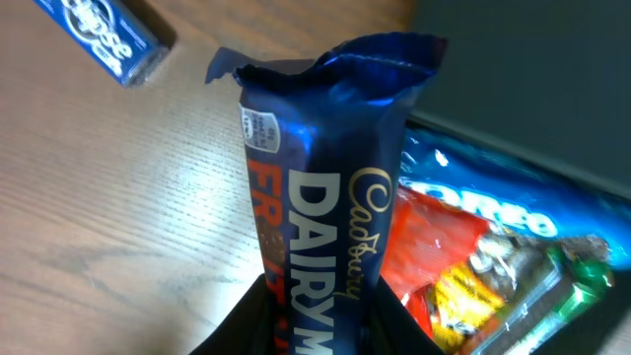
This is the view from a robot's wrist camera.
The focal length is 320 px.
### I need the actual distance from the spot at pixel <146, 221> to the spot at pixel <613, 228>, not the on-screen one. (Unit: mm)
329 millimeters

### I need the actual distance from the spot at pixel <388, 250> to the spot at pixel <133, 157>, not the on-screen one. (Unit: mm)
210 millimeters

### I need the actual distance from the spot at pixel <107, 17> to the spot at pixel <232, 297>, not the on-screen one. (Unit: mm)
237 millimeters

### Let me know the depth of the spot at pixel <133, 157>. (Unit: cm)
25.5 centimeters

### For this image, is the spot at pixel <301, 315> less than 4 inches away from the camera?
yes

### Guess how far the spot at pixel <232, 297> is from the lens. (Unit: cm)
29.3 centimeters

